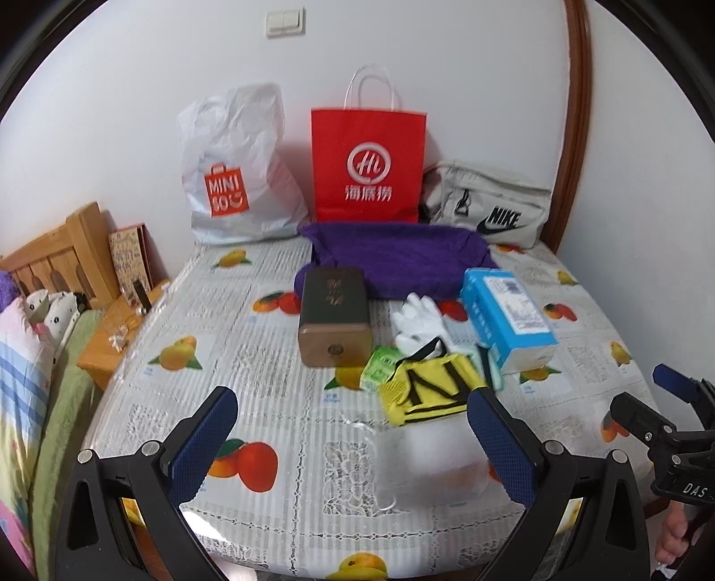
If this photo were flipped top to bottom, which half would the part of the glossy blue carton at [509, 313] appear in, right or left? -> Right.
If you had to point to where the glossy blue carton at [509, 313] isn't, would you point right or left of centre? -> Left.
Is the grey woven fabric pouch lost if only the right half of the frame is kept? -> No.
